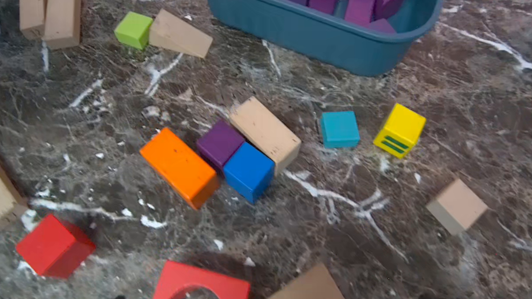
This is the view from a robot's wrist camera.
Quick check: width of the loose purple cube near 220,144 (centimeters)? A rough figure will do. 3 centimeters
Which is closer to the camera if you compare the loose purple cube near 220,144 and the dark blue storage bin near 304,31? the loose purple cube
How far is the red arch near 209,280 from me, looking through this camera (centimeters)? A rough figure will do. 20 centimeters
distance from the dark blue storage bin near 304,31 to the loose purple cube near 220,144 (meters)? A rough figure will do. 0.13 meters
